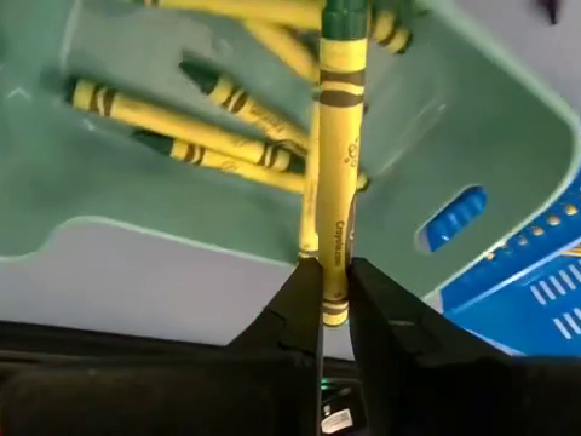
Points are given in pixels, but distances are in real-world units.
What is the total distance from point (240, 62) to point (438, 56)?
0.237ft

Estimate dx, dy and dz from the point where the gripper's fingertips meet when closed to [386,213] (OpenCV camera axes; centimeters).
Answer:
(2.7, -2.0, 5.5)

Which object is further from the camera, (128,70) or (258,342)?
(128,70)

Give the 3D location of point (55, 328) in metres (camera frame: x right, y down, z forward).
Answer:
(-0.134, 0.063, 0.227)

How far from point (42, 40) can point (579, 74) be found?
0.647 ft

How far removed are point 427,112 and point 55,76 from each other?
0.135m

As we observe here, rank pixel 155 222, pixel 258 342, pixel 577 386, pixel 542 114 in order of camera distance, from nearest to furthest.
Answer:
pixel 577 386 → pixel 258 342 → pixel 542 114 → pixel 155 222

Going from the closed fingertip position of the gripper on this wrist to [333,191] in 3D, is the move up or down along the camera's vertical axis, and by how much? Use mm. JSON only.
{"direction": "up", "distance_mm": 24}

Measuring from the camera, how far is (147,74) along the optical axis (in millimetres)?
132

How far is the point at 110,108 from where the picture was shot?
13.3 centimetres

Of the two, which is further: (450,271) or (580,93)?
(580,93)

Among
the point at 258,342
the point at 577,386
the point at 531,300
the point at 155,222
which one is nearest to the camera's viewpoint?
the point at 577,386

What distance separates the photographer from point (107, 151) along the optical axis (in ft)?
0.460

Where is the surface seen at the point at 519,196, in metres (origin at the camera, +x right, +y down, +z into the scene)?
(0.074, -0.007, 0.125)

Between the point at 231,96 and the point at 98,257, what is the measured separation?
0.108 metres

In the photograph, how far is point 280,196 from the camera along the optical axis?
17.7 cm

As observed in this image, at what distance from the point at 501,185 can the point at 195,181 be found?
0.112m

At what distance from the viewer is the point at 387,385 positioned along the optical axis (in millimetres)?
74

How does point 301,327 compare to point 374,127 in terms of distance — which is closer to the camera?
point 301,327

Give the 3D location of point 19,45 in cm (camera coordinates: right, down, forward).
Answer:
(-7.7, -4.9, 11.2)

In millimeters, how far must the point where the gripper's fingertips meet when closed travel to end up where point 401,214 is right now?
64

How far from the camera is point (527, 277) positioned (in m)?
0.273

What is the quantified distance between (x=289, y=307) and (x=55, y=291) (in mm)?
177

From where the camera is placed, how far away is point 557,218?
152mm

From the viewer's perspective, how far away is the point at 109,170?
13.8cm

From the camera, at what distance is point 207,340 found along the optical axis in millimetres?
263

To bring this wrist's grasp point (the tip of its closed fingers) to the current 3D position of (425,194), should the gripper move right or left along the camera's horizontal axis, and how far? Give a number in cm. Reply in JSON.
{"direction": "right", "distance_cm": 4.2}
